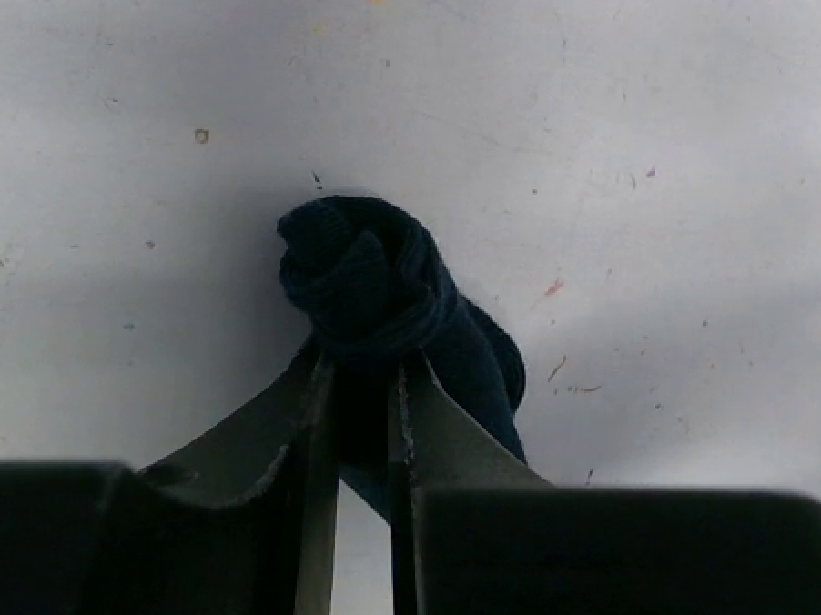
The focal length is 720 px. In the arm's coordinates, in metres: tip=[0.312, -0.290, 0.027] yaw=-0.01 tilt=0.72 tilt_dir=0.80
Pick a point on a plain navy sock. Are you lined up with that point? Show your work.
Plain navy sock: at (370, 275)
Going straight down, the gripper lands at: (334, 315)
Gap right in the image ~ -0.005 m (measured parallel to the ground, though from here the point appears right of the landing spot)
Gap up in the image ~ 0.020 m
Image right, in the arm's axes = (cos(yaw), sin(yaw)) = (cos(-0.01), sin(-0.01)) = (1.000, -0.010)
Image up, in the arm's axes = (-sin(yaw), cos(yaw)) = (0.010, 1.000)
Move = gap right * image right + gap up * image up = -0.005 * (1.000, -0.010) + 0.020 * (0.010, 1.000) = (-0.005, 0.020) m
Target = tip + move = (0.312, -0.290) + (-0.005, 0.020) = (0.307, -0.270) m
Distance to move = sqrt((-0.005)**2 + 0.020**2) = 0.021 m
Lined up (within 0.02 m)? 0.021 >= 0.02, so no
